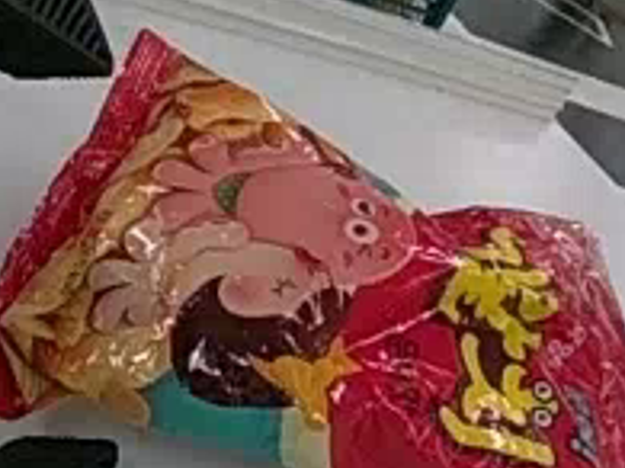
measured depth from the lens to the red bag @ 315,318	7.7 in.
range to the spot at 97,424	8.3 in.
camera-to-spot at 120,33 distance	16.6 in.
